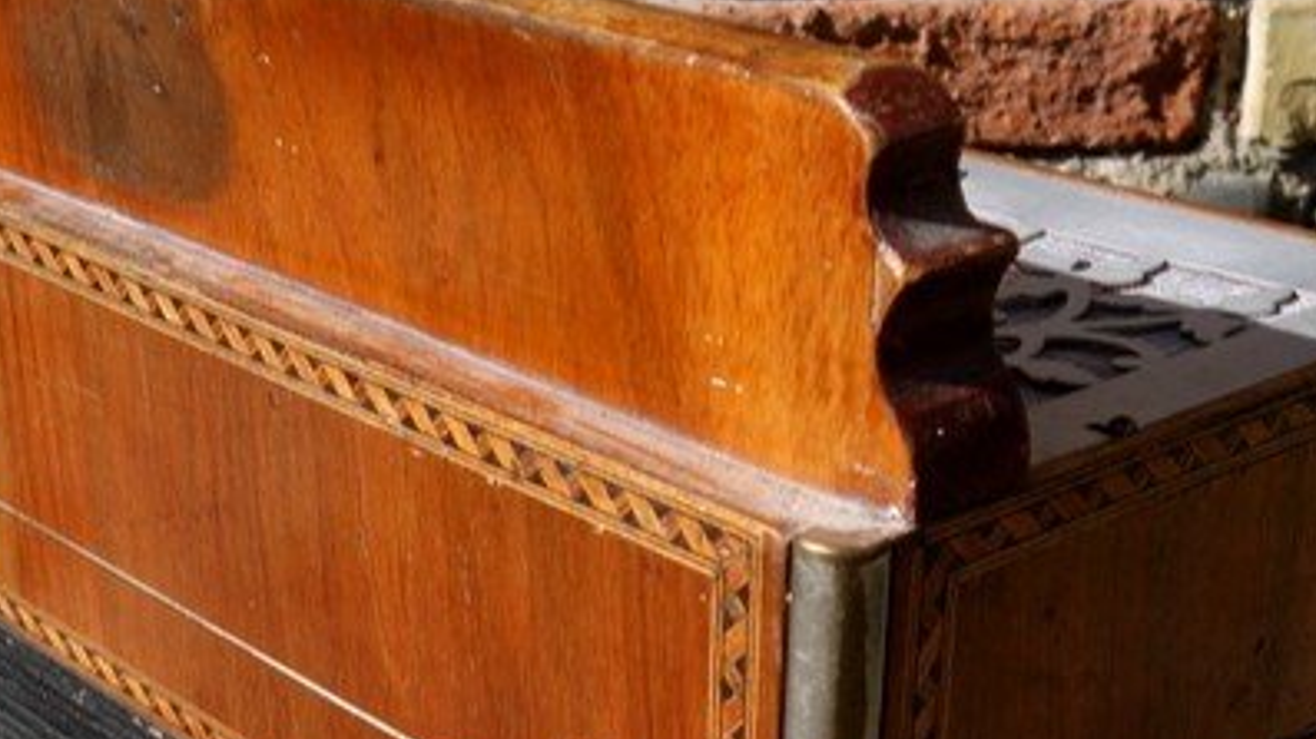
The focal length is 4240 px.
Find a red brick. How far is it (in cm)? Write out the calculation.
Position in the image: (1025, 54)
Edge pixels: (674, 1), (1211, 81)
Span in the image = √((1211 - 674)² + (81 - 1)²) = 543 px
Physical span ≈ 16.8 cm
Depth = focal length × physical span / span in the image = 4240 × 16.8 / 543 = 131.2 cm
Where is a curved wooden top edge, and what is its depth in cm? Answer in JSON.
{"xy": [469, 160], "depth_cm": 87.9}
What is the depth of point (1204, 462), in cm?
87.8
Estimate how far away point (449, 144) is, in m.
0.882
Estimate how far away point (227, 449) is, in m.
0.957
